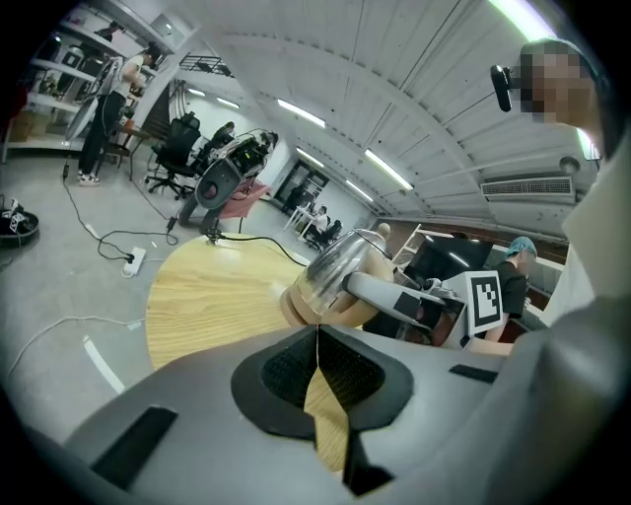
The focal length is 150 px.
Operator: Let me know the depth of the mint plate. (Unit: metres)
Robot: not in this picture
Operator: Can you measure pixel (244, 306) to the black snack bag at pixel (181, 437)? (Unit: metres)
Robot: not in the image
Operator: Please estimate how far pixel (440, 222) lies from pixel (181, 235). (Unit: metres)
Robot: 4.552
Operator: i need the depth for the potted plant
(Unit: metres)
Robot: not in frame
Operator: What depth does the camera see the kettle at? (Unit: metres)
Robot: 0.217
